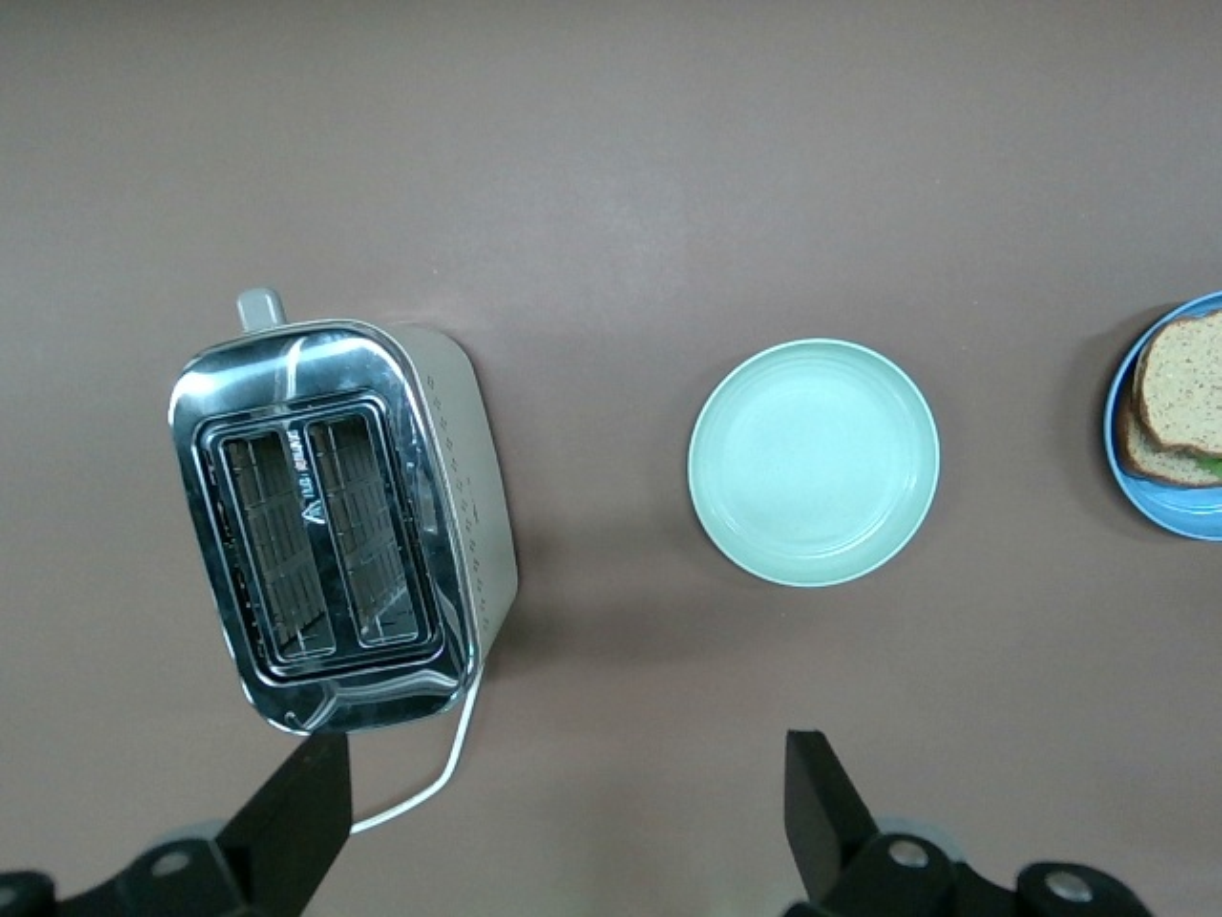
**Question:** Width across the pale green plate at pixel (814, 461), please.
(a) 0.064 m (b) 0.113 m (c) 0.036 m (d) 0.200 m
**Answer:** (d)

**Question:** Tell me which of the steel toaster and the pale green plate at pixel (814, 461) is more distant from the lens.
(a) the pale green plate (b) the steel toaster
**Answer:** (a)

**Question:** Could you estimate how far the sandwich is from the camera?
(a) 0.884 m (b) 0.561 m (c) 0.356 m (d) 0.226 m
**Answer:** (b)

